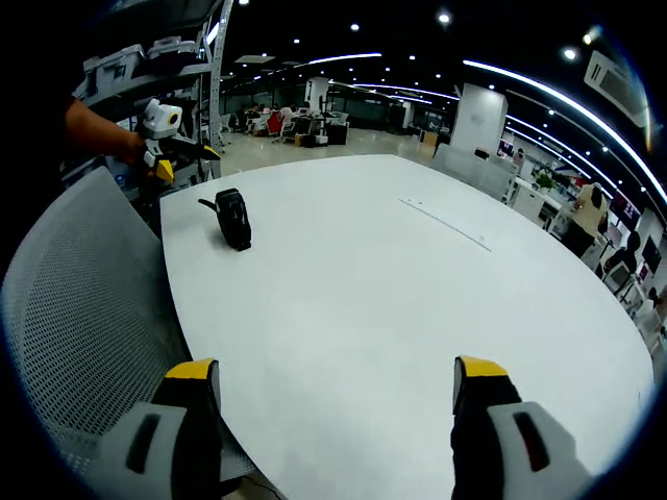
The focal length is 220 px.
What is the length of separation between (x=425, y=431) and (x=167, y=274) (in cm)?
41.9

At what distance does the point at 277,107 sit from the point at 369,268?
20.531 ft

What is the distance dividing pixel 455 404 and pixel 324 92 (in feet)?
22.733

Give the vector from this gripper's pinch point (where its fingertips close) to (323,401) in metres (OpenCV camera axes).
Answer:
(-0.017, 0.079, 0.057)

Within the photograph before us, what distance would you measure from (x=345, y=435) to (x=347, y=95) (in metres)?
6.894

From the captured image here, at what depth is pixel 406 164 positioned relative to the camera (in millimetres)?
1031

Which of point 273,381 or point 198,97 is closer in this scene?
point 273,381

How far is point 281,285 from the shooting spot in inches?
11.81

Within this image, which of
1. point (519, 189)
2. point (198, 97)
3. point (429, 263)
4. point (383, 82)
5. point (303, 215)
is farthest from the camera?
point (383, 82)

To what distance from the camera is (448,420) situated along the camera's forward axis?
16.5cm

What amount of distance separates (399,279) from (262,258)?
0.220 meters

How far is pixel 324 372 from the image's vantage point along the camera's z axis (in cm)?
20.9

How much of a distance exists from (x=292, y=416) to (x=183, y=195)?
633 mm

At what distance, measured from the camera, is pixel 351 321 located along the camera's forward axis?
266mm

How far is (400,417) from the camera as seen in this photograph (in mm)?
172

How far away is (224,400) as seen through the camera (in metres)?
0.165

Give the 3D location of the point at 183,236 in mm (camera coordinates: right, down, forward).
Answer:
(-308, -42, 365)

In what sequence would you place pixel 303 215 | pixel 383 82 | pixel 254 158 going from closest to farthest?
pixel 303 215, pixel 254 158, pixel 383 82

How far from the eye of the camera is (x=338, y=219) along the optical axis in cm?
46.4

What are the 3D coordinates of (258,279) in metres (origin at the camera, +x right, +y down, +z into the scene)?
(-0.113, 0.032, 0.303)

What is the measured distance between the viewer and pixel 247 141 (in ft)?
15.579

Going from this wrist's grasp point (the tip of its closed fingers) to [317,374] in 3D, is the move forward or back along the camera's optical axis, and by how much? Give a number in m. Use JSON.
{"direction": "forward", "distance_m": 0.081}

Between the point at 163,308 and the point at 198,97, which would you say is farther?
the point at 198,97

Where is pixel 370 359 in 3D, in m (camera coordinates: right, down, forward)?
(0.037, 0.114, 0.226)

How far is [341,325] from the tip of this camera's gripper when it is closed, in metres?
0.136

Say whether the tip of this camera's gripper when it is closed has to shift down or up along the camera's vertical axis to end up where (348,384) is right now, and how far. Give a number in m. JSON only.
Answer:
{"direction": "down", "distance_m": 0.069}

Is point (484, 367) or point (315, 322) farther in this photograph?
point (315, 322)
